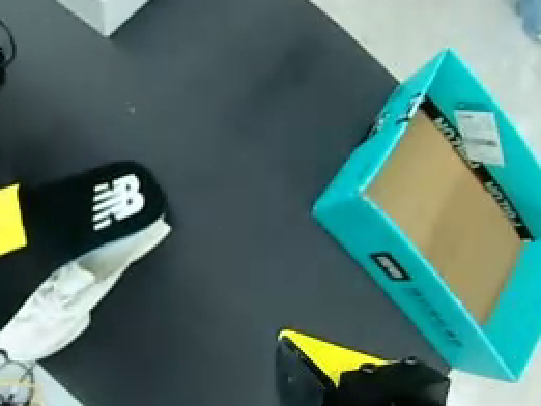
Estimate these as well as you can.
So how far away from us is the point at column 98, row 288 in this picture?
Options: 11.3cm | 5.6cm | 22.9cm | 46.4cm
46.4cm
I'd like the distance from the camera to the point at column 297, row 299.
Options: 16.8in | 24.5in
24.5in
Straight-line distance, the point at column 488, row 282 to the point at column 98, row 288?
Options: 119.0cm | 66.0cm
66.0cm
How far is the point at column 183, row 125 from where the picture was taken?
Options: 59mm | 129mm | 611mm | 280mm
611mm
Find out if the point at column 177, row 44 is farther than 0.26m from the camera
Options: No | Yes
Yes
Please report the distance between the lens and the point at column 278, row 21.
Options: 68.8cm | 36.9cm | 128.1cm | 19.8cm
68.8cm
